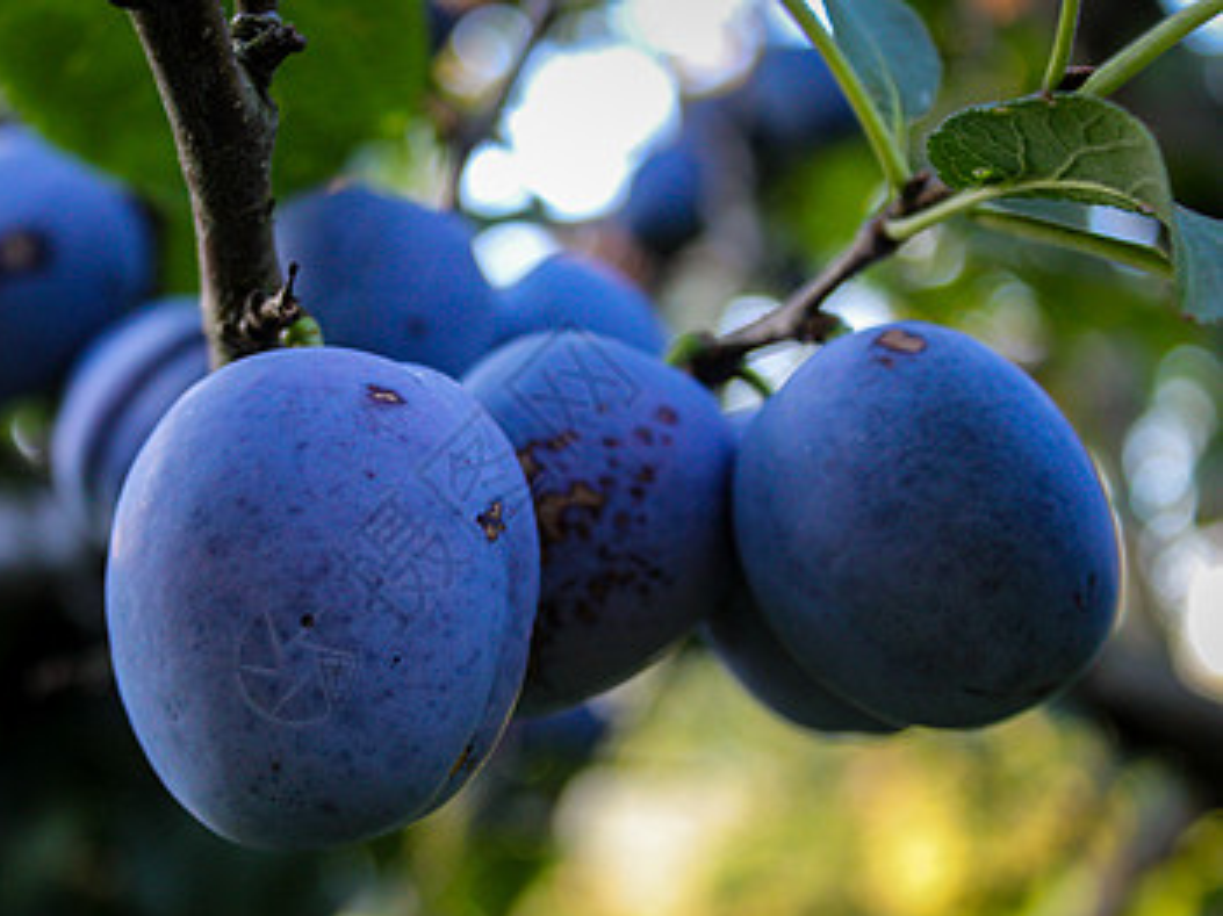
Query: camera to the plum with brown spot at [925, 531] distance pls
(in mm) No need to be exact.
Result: roughly 202 mm
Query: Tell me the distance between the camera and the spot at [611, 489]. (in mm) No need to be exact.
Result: roughly 209 mm
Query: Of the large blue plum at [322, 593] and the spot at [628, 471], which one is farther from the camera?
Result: the spot at [628, 471]
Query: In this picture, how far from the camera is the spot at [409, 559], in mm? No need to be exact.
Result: roughly 179 mm
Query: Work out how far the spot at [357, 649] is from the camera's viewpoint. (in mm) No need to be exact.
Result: roughly 177 mm
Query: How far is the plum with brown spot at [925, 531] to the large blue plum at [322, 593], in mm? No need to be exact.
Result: roughly 62 mm
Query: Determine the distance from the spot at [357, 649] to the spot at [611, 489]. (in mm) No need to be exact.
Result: roughly 43 mm
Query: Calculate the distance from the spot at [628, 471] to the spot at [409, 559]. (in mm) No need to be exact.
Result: roughly 38 mm
